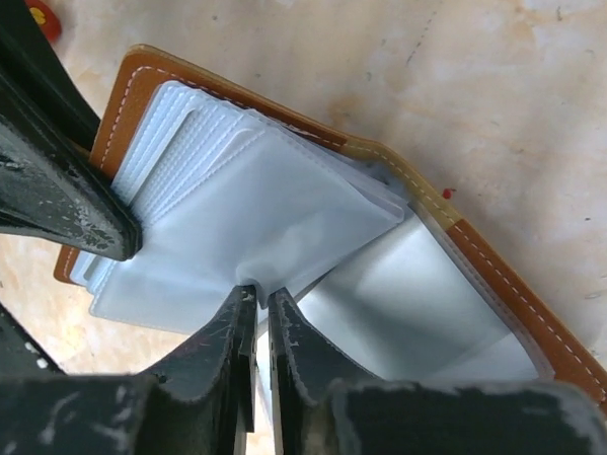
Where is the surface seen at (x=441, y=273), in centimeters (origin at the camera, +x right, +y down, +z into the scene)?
(3.9, 1.3, 12.8)

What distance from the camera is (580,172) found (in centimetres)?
12.9

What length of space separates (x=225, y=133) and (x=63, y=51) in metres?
0.20

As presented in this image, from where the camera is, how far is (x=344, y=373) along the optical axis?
7.6 cm

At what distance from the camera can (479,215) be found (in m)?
0.14

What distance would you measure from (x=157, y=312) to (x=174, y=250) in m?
0.03

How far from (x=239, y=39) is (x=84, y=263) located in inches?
4.38

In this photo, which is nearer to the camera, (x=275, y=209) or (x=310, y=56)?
(x=275, y=209)

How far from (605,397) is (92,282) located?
0.495 feet

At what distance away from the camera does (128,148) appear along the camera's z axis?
11.2 cm

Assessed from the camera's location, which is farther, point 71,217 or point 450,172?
point 450,172

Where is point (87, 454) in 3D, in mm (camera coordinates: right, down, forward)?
(-15, 16, 29)

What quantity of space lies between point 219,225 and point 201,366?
53 mm

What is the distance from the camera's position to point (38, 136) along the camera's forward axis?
10.4 centimetres

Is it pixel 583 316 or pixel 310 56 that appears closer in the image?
pixel 583 316

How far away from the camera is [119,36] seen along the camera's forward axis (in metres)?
0.22

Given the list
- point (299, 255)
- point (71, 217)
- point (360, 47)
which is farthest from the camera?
point (360, 47)

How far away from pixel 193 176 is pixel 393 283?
2.61 inches

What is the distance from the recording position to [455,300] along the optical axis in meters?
0.13

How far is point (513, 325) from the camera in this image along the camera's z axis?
0.12 metres

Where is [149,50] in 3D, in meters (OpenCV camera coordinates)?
(-0.035, -0.040, 0.097)

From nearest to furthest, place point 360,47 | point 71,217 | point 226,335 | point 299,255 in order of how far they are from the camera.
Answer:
point 226,335 → point 71,217 → point 299,255 → point 360,47

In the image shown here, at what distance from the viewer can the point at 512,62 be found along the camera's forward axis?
135mm
